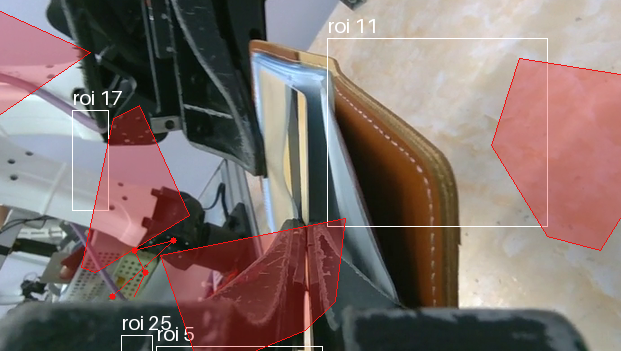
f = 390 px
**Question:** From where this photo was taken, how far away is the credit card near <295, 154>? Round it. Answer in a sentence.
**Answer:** Its depth is about 6 inches.

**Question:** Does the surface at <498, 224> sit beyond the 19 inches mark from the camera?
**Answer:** no

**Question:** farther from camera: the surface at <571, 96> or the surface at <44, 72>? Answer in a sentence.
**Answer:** I'd go with the surface at <44, 72>.

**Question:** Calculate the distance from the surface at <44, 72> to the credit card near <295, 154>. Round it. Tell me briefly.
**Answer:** Best guess: 12 inches.

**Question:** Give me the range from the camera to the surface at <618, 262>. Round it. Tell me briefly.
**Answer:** Depth: 8 inches.

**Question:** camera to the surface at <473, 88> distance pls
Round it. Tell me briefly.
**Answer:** Depth: 13 inches.

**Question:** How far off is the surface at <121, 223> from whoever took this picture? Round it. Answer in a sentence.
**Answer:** The camera is 19 inches from the surface at <121, 223>.

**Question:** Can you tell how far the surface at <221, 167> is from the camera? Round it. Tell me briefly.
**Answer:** Close to 33 inches.

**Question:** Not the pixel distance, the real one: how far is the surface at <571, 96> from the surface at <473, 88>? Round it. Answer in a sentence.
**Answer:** They're about 3 inches apart.

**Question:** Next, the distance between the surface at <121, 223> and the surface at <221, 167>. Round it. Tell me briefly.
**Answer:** Best guess: 15 inches.

